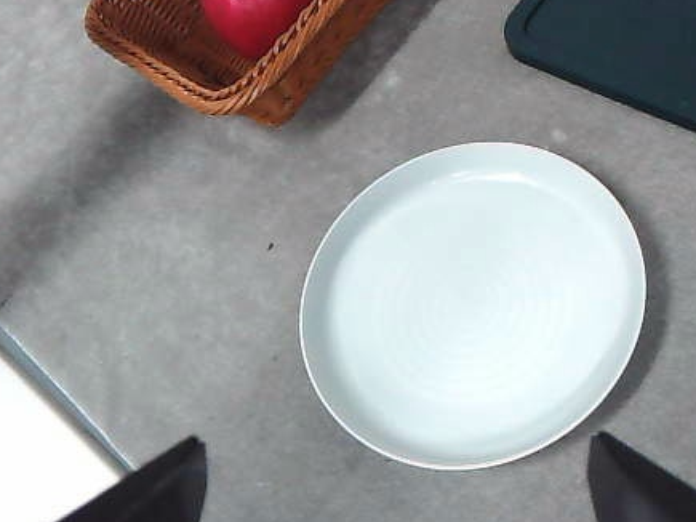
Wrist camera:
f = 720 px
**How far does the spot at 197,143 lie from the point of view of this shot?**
That's 21.0 inches.

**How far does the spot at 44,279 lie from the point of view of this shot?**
That's 20.9 inches.

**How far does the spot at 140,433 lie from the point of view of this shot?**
That's 17.3 inches.

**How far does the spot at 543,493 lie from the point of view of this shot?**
That's 13.1 inches.

